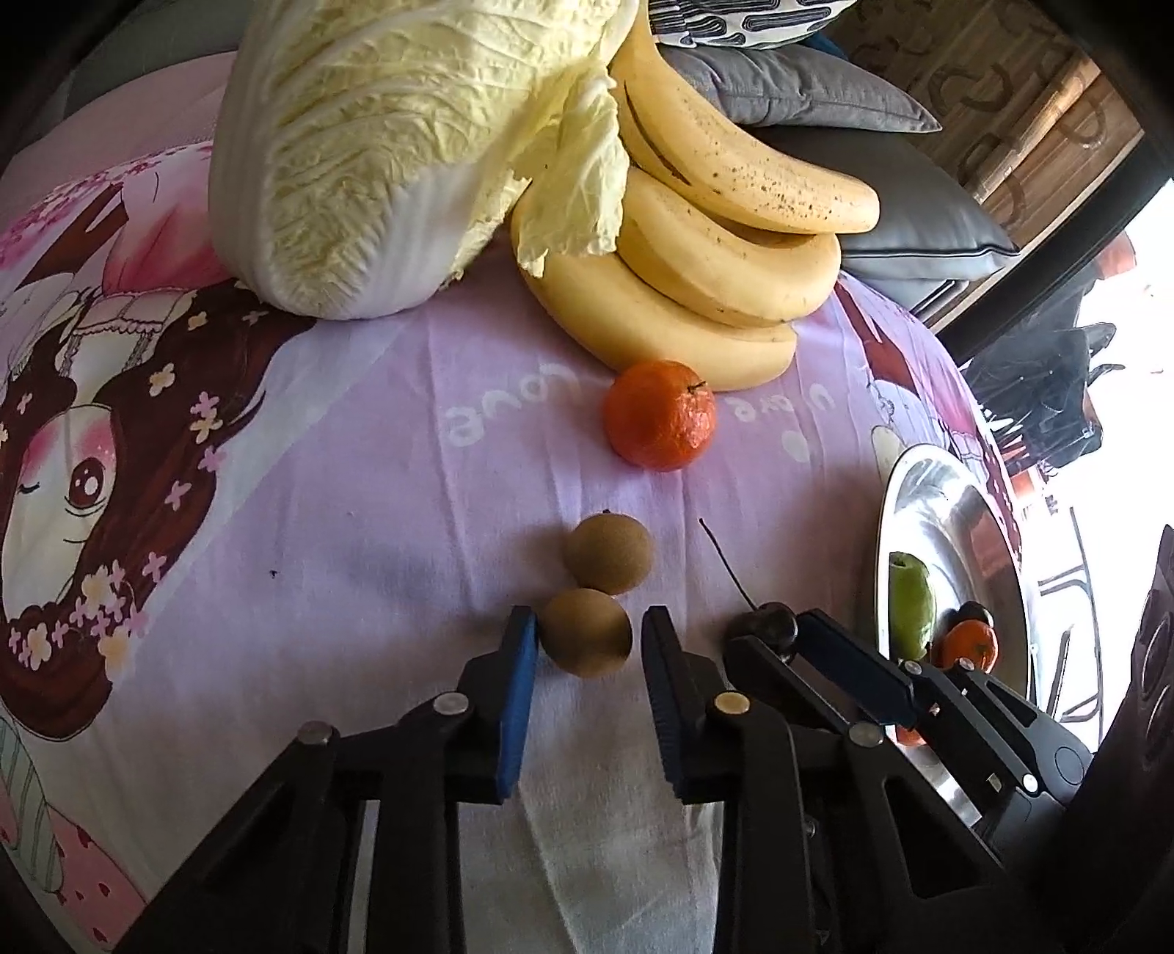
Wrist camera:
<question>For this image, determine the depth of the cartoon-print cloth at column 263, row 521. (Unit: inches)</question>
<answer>4.3 inches</answer>
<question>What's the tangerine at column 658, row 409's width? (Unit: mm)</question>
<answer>40 millimeters</answer>
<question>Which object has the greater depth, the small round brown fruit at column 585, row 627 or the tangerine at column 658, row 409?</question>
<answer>The tangerine</answer>
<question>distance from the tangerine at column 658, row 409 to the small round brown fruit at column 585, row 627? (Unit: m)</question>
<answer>0.073 meters</answer>
